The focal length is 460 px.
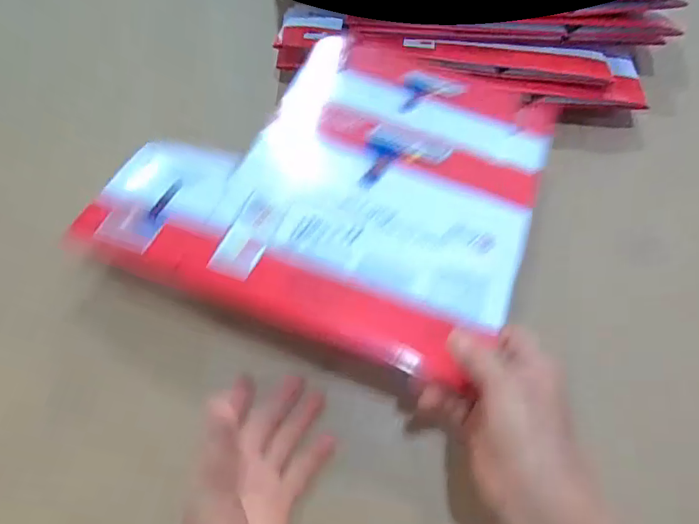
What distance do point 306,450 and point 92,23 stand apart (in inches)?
24.22

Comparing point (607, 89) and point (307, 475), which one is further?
point (607, 89)

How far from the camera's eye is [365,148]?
15.73 inches

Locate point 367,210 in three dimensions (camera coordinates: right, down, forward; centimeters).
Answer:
(1.4, -4.1, 36.6)

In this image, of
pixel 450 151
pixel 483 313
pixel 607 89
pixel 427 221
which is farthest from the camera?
pixel 607 89

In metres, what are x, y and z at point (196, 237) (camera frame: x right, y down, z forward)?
(-0.118, -0.019, 0.354)

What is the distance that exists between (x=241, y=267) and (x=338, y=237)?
76 millimetres

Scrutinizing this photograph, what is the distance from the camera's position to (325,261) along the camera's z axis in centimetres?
34.2

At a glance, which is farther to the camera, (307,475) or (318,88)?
(318,88)

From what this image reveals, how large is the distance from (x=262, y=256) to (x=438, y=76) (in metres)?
0.26

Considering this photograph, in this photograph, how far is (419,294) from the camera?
33.4 centimetres

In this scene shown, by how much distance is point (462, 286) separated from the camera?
13.34 inches

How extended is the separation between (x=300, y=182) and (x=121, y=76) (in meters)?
0.46

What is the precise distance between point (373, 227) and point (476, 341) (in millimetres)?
115

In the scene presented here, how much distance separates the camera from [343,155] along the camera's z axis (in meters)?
0.39

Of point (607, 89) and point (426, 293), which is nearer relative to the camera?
point (426, 293)

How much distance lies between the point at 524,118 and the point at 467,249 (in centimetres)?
16.1

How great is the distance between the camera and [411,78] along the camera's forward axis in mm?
445

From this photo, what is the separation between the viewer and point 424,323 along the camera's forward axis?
324 millimetres

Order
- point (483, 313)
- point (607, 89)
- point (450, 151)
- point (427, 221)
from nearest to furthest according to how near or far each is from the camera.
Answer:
point (483, 313), point (427, 221), point (450, 151), point (607, 89)

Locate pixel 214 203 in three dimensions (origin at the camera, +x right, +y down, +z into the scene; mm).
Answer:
(-107, -47, 365)

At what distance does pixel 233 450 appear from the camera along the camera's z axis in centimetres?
24.5

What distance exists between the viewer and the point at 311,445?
34.0 cm
